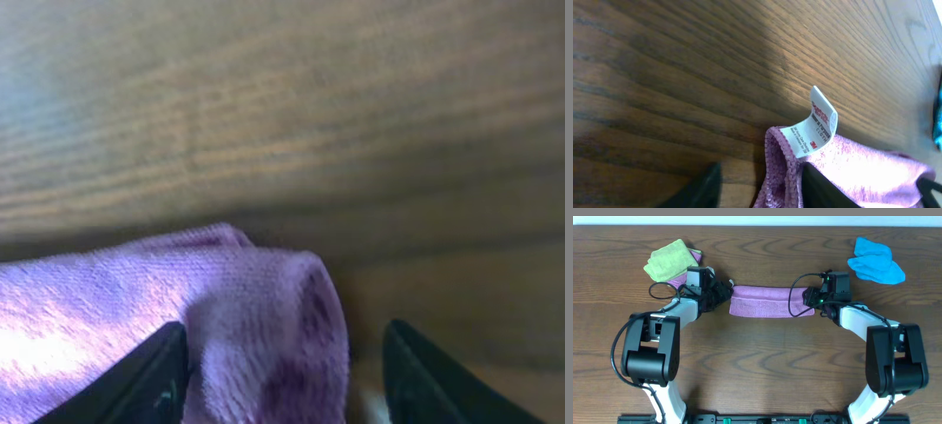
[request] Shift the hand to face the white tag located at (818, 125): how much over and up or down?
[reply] 3.4cm right, then 1.6cm up
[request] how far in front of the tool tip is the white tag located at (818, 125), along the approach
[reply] 1.8cm
